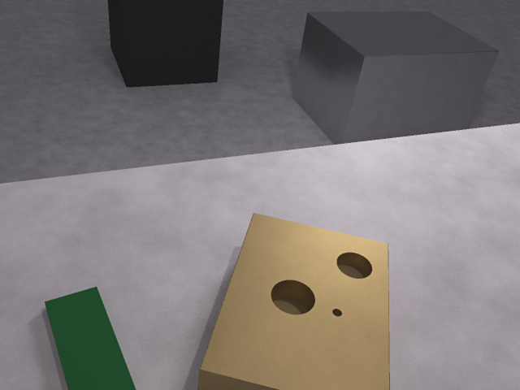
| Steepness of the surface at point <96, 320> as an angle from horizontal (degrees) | 0° |
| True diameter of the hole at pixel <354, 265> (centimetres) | 2 centimeters |
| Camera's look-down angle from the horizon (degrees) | 37° |
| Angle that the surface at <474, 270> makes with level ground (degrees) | 0° |
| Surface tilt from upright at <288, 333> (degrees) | 90° |
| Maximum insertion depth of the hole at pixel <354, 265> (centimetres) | 1 centimeter |
